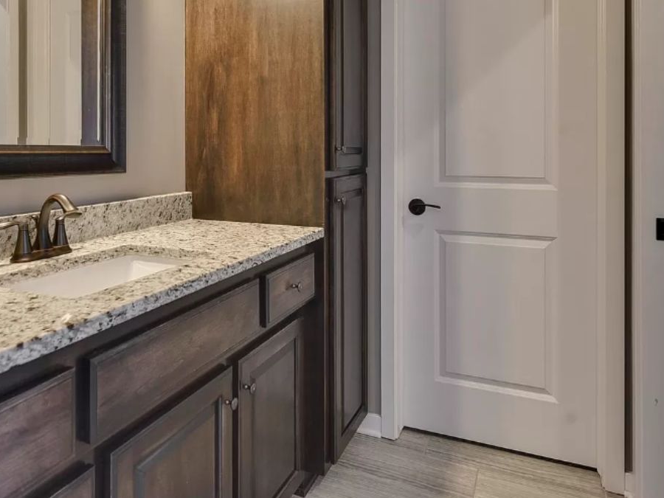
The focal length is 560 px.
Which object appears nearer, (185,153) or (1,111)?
(1,111)

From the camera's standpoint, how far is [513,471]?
205cm

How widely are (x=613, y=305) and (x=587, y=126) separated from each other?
24.0 inches

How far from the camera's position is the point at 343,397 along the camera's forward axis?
1983 millimetres

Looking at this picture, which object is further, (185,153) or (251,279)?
(185,153)

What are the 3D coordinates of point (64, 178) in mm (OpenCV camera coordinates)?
(-712, -187, 1467)

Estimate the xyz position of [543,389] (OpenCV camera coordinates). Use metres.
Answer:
(0.78, 0.52, 2.11)

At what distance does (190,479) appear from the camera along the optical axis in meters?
1.11

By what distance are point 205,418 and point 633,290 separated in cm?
126

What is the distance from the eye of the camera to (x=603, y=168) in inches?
73.9

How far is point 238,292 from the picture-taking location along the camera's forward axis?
1.24 meters

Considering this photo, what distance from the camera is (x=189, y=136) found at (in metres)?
1.92

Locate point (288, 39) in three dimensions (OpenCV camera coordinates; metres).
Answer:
(-0.14, -0.65, 1.75)

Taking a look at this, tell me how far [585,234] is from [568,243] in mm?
62

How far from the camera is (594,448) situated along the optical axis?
6.71 feet

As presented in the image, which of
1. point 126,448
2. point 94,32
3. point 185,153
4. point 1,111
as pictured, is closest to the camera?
point 126,448

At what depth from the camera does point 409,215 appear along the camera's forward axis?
2.22 m

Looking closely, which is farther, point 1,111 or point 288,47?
point 288,47

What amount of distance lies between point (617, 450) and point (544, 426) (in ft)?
0.89

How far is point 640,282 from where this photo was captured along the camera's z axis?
1.36 metres

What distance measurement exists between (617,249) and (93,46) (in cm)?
172

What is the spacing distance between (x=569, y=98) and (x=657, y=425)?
1124mm

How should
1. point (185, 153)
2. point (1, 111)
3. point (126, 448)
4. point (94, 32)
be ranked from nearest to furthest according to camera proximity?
point (126, 448), point (1, 111), point (94, 32), point (185, 153)
